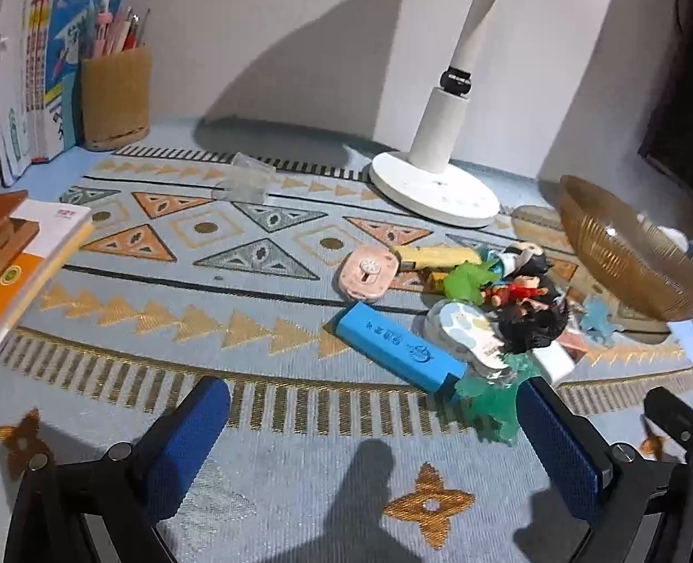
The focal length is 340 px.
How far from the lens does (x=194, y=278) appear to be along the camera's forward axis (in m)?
0.21

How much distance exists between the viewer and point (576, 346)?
0.20m

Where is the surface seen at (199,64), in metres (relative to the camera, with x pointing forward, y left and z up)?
(0.358, 0.201, 0.285)

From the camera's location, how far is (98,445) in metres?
0.11

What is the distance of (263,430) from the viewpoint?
145mm

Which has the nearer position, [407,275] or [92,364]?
[92,364]

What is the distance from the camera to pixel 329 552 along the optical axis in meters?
0.11

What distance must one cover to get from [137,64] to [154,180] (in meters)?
0.16

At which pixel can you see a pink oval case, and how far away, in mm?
(367, 272), 232 mm

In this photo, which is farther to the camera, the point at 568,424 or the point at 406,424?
the point at 406,424

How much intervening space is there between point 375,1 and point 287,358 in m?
0.41

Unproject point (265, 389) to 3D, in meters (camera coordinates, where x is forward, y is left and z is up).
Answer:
(0.161, 0.041, -0.054)

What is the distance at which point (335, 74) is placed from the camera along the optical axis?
384mm

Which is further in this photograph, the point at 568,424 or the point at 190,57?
the point at 190,57

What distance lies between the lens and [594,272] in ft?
0.98

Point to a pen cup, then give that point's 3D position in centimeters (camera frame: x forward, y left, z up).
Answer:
(114, 97), at (28.9, 27.6, 21.1)

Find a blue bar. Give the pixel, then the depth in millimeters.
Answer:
(400,345), 185 millimeters

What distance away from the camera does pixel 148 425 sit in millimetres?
130

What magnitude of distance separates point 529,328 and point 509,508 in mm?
108

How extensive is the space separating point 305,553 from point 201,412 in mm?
77
